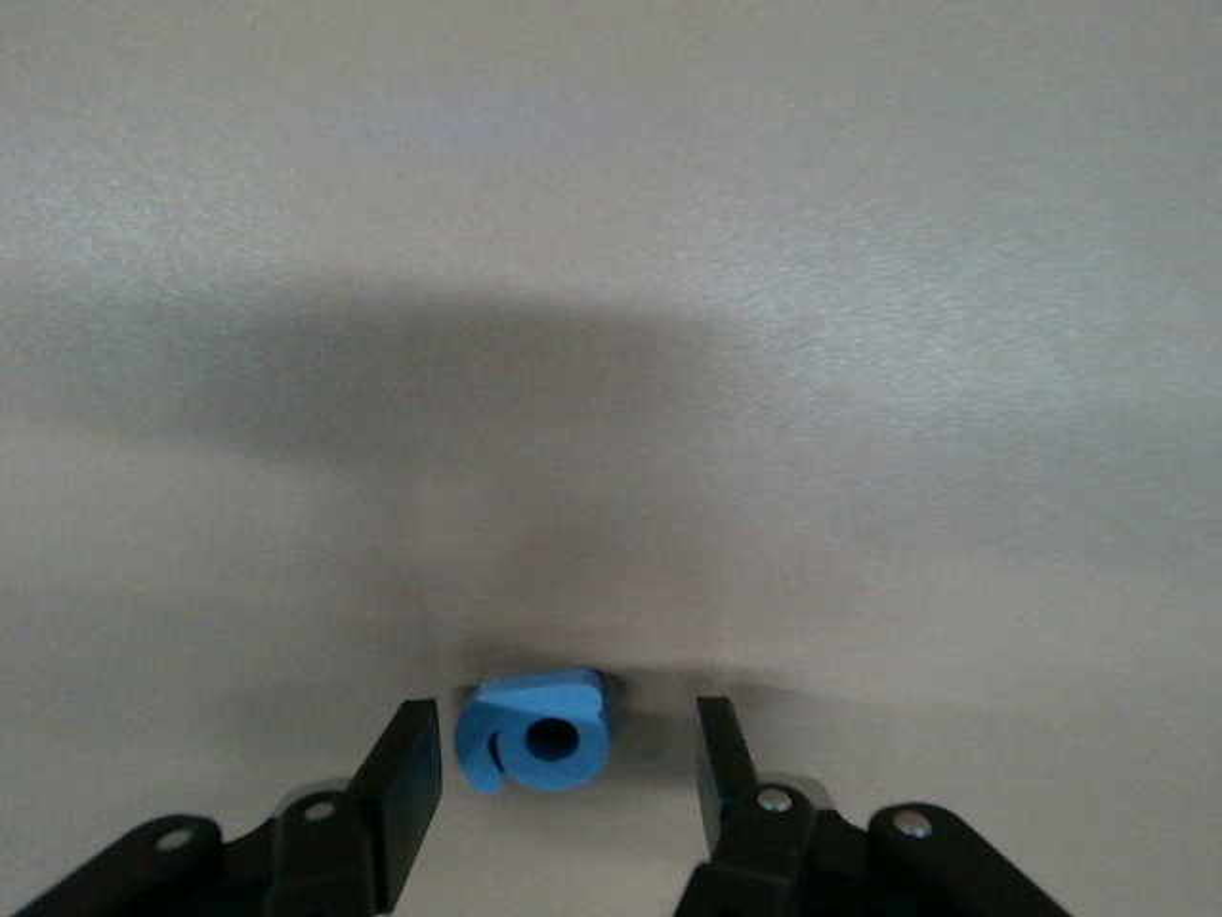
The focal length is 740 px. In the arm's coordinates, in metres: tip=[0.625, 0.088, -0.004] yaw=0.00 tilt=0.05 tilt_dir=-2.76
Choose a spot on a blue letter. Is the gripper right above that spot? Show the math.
Blue letter: at (543, 738)
Spot straight below the gripper: (566, 730)
Offset right in the image ~ -0.004 m
Offset up in the image ~ 0.001 m
Image right, in the arm's axes = (cos(yaw), sin(yaw)) = (cos(0.00), sin(0.00)) = (1.000, 0.000)
Image up, in the arm's axes = (-sin(yaw), cos(yaw)) = (0.000, 1.000)
Move = offset right * image right + offset up * image up = -0.004 * (1.000, 0.000) + 0.001 * (0.000, 1.000) = (-0.004, 0.001) m
Goal = tip + move = (0.625, 0.088) + (-0.004, 0.001) = (0.621, 0.089) m
Length of the move = sqrt((-0.004)**2 + 0.001**2) = 0.004 m
Lined up (within 0.02 m)? 0.004 < 0.02, so yes
